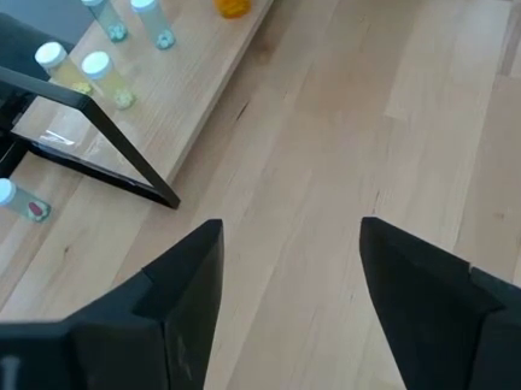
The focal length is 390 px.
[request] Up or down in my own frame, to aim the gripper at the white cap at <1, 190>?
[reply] It's down.
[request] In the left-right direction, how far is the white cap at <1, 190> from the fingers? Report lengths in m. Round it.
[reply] Best guess: 0.26 m to the left.
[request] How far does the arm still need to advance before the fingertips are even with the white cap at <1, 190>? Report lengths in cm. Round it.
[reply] Around 24 cm to go.
